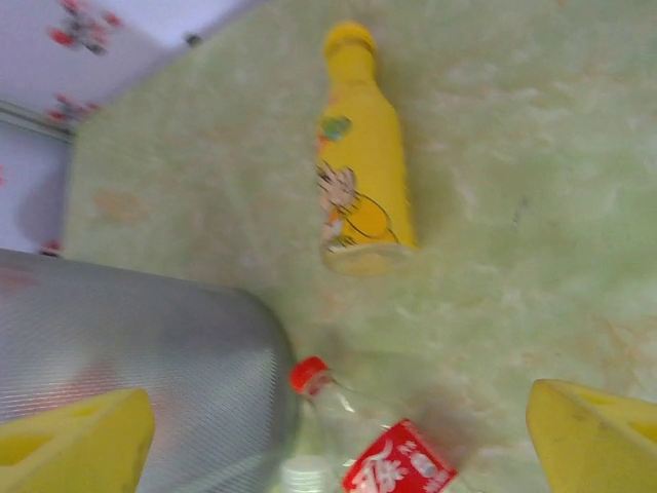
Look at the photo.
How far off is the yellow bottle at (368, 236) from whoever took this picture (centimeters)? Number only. 25.2
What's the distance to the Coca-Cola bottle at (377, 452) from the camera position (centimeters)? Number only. 24.4
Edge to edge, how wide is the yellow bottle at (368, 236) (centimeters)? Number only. 5.9
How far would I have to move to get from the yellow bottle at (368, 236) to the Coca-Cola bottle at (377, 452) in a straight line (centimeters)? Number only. 13.3
